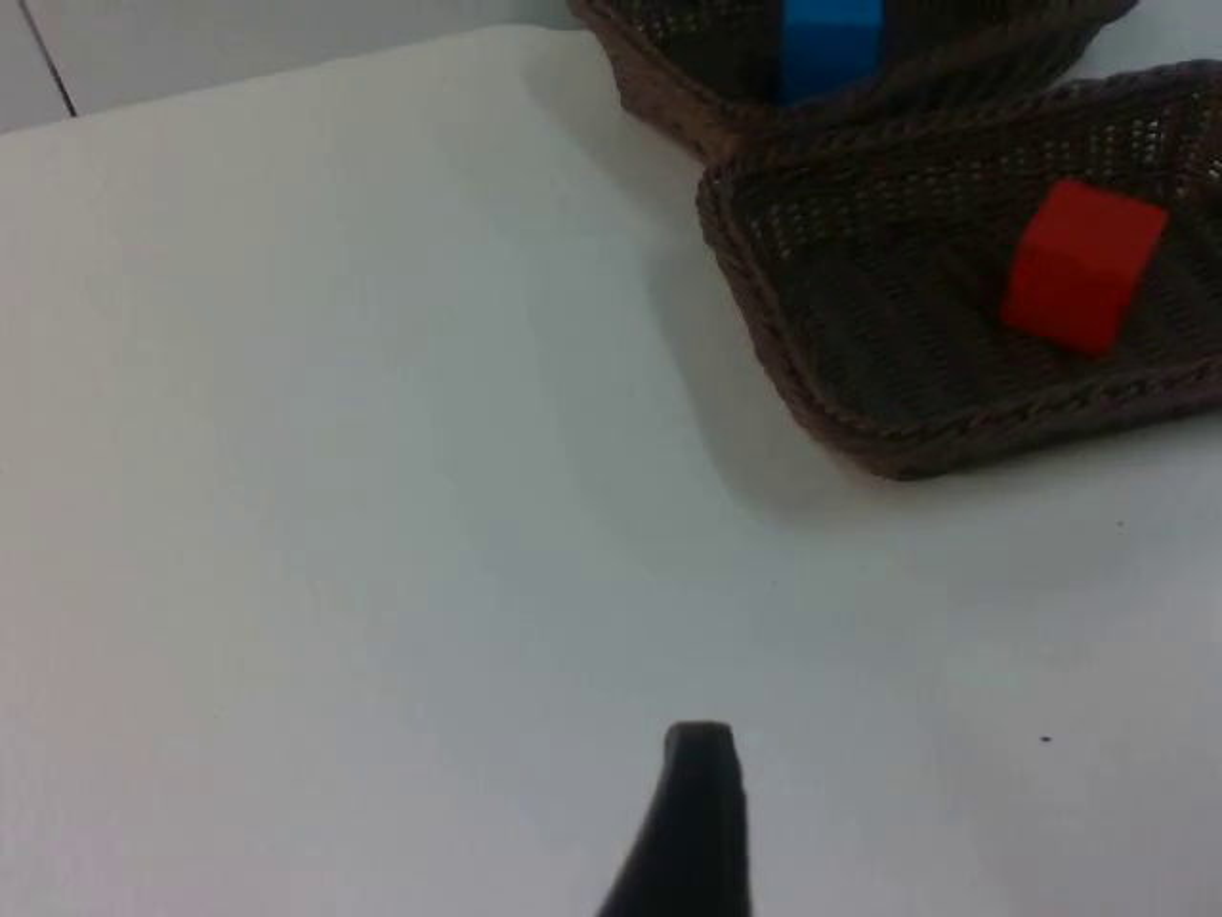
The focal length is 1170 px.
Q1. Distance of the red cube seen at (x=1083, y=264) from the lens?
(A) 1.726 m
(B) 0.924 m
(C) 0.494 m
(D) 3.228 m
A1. C

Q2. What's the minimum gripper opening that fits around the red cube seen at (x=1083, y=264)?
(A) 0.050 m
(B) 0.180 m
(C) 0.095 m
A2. A

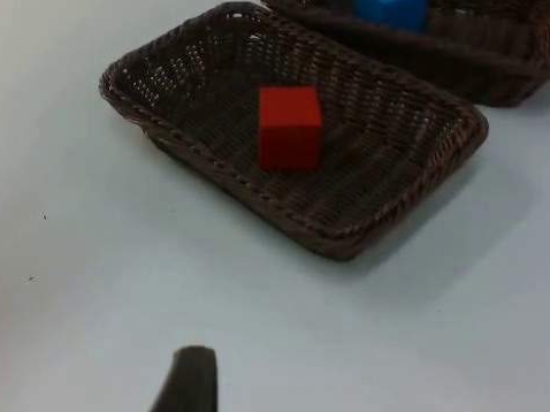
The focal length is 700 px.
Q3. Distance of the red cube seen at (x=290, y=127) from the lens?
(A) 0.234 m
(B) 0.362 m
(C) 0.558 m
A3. C

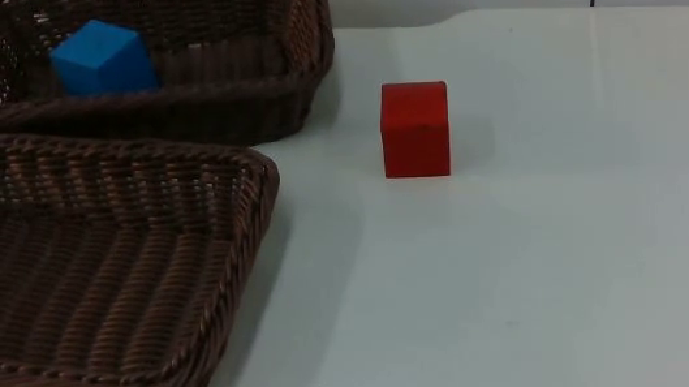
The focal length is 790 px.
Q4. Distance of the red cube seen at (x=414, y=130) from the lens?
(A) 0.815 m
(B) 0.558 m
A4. B

